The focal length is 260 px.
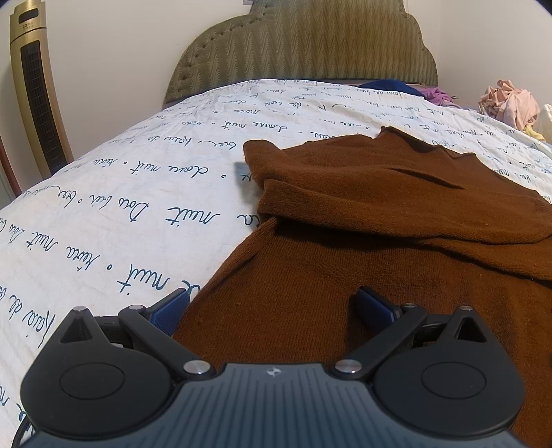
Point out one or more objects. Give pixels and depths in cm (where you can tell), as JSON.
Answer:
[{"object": "brown knit sweater", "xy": [397, 214], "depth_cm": 17.5}, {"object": "white bedspread", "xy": [121, 214], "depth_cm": 20.2}, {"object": "gold tower fan", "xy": [36, 90]}]

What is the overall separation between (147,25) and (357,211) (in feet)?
3.391

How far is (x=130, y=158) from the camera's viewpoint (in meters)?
0.270

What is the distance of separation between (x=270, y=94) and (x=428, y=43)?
197.2 cm

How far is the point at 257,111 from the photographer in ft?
1.307

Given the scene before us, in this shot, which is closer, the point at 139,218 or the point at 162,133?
the point at 139,218

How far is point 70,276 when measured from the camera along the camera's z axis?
148 millimetres

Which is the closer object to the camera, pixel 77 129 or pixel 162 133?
pixel 162 133

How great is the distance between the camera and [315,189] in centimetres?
18.6

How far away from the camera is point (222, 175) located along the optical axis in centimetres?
25.1

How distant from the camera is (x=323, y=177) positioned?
193mm

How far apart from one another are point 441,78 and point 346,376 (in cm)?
255.9

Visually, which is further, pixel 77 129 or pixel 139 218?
pixel 77 129

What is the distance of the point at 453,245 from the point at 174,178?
0.257 meters

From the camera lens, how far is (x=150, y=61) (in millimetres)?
744

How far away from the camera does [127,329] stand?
7.8cm

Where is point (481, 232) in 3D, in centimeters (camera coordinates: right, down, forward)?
(17.7, 0.3, 16.8)

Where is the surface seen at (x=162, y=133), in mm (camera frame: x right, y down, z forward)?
(-157, -135, 324)
